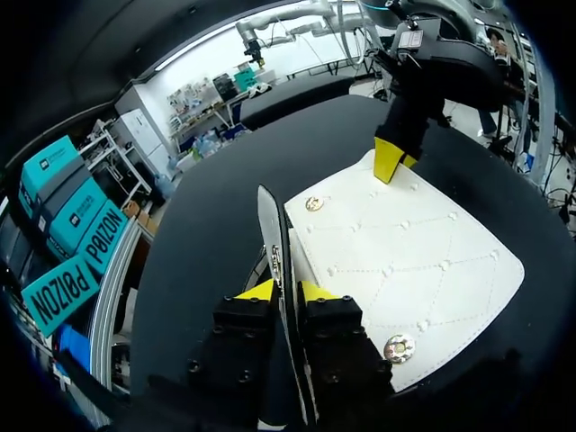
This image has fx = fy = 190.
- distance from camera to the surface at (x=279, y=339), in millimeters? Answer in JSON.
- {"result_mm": 142}
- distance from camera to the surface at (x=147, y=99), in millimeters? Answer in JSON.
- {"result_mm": 3030}
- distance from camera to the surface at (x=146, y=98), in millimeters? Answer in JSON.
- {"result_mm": 2995}
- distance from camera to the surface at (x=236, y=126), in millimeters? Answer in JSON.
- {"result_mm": 3602}
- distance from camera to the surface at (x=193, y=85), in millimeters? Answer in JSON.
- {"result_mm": 3443}
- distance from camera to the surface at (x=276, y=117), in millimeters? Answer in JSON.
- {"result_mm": 930}
